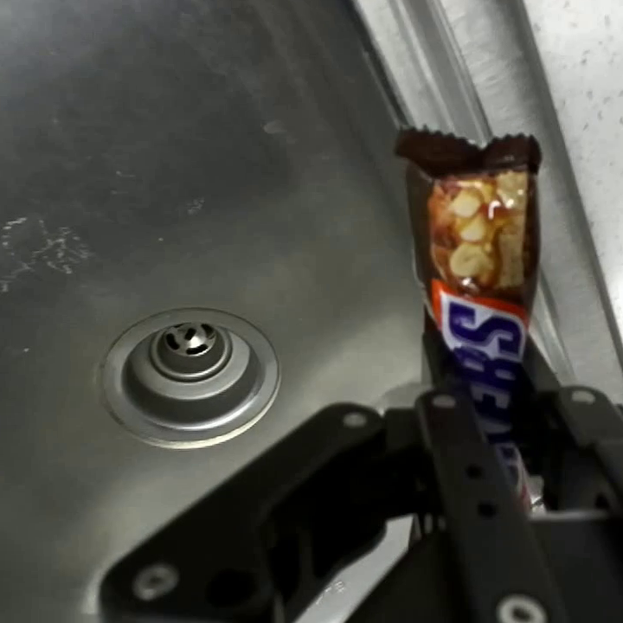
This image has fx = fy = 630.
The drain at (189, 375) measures 11 centimeters across.
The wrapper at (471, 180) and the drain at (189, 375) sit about 35 centimeters from each other.
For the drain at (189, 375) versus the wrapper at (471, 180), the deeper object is the drain.
